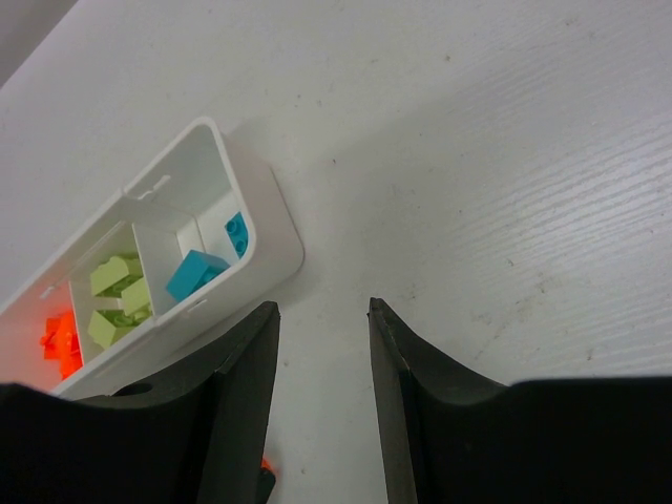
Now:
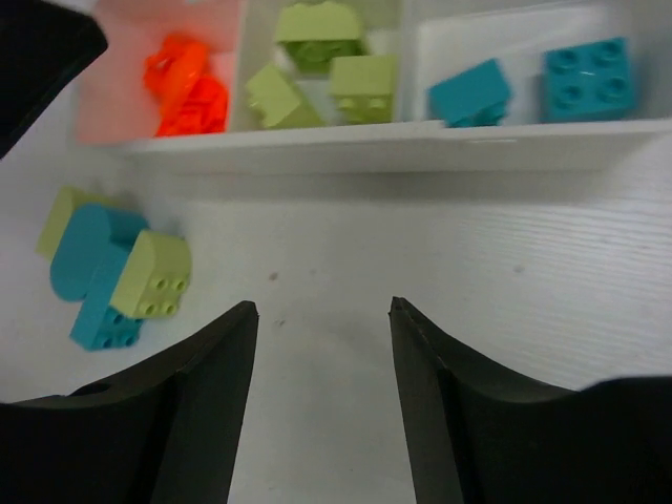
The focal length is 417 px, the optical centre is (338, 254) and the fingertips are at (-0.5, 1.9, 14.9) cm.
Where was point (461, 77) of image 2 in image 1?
[180, 269]
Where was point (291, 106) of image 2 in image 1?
[112, 331]
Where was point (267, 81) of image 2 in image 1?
[96, 323]
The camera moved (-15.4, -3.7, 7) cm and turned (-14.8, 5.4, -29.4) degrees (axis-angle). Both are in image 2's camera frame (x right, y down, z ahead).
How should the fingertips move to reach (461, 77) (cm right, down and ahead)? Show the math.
In image 1: (180, 269)
Lens distortion: small
With the camera's turn undone = (180, 269) rotated by (14.8, -5.4, 29.4) degrees = (168, 64)
Disparity in x = 168 - 461 = -293 px
Pixels from centre = 168 - 338 = -170 px
Depth = (focal length · move right - pixels from centre · move ahead) / disparity = (417 · (-15.4) - (-170) · 7) / (-293) = (-6421.8 - (-1190)) / (-293) = -5231.8 / (-293) = 17.9 cm
Right of the camera ≈ 5.3 cm
Down from the camera ≈ -7.7 cm
Offset = (right, down, depth) - fingertips = (5.3, -7.7, 17.9) - (-0.5, 1.9, 14.9) = (5.8, -9.6, 3.0) cm
Between the fingers? no
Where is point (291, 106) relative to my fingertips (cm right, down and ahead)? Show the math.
In image 1: (112, 331)
Lens distortion: small
With the camera's turn undone = (112, 331) rotated by (14.8, -5.4, 29.4) degrees = (72, 87)
Disparity in x = 72 - 291 = -219 px
Pixels from centre = 72 - 338 = -266 px
Depth = (focal length · move right - pixels from centre · move ahead) / disparity = (417 · (-15.4) - (-266) · 7) / (-219) = (-6421.8 - (-1862)) / (-219) = -4559.8 / (-219) = 20.8 cm
Right of the camera = (x - centre x) · depth / focal length = (291 - 338) · 20.8 / 417 = -2.3 cm
Down from the camera = (y - centre y) · depth / focal length = (106 - 254) · 20.8 / 417 = -7.4 cm
Offset = (right, down, depth) - fingertips = (-2.3, -7.4, 20.8) - (-0.5, 1.9, 14.9) = (-1.8, -9.3, 5.9) cm
Between the fingers? no
